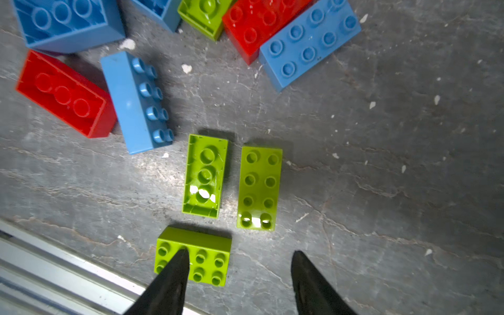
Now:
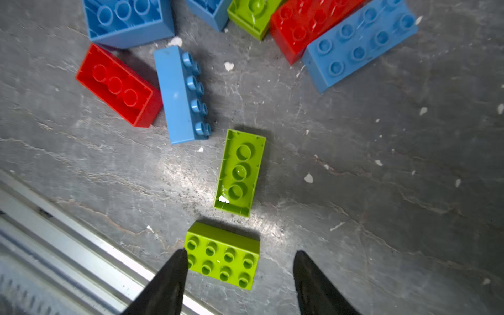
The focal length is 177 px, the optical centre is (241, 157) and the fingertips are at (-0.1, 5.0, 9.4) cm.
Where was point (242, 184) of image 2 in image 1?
[208, 187]
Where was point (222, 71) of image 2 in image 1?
[180, 73]
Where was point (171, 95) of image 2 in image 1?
[123, 105]
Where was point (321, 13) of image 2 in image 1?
[270, 15]
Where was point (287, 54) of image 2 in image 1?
[243, 55]
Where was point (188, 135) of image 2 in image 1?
[146, 144]
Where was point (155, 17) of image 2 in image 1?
[98, 21]
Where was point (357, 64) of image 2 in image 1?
[308, 64]
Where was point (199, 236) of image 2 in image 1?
[170, 242]
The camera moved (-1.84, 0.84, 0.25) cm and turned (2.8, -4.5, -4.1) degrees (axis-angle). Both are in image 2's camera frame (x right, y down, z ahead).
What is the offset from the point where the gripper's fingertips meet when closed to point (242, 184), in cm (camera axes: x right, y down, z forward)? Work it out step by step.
In image 1: (208, 187)
Lens distortion: small
With the camera's turn undone = (208, 187) rotated by (-2.8, 4.5, 4.1) degrees = (220, 194)
Disparity in x = 220 - 242 = -22 px
Pixels from centre = 220 - 241 = -21 px
Depth = (focal length * move right - pixels from centre * move ahead) / disparity = (177 * (-1.84) - (-21) * 0.25) / (-22) = (-325.68 - (-5.25)) / (-22) = -320.43 / (-22) = 14.6 cm
Right of the camera = (x - centre x) * depth / focal length = (242 - 241) * 14.6 / 177 = 0.1 cm
Down from the camera = (y - centre y) * depth / focal length = (184 - 157) * 14.6 / 177 = 2.2 cm
From the fingertips = (right, down, depth) - fingertips = (0.1, 2.2, 14.6) - (-0.1, 5.0, 9.4) = (0.2, -2.8, 5.2) cm
Between the fingers? no
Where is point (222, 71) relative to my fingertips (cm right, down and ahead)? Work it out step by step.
In image 1: (180, 73)
Lens distortion: small
With the camera's turn undone = (180, 73) rotated by (-2.8, 4.5, 4.1) degrees = (202, 82)
Disparity in x = 202 - 222 = -20 px
Pixels from centre = 202 - 241 = -39 px
Depth = (focal length * move right - pixels from centre * move ahead) / disparity = (177 * (-1.84) - (-39) * 0.25) / (-20) = (-325.68 - (-9.75)) / (-20) = -315.93 / (-20) = 15.8 cm
Right of the camera ≈ -1.7 cm
Down from the camera ≈ -7.2 cm
From the fingertips = (right, down, depth) - fingertips = (-1.7, -7.2, 15.8) - (-0.1, 5.0, 9.4) = (-1.6, -12.2, 6.4) cm
Between the fingers? no
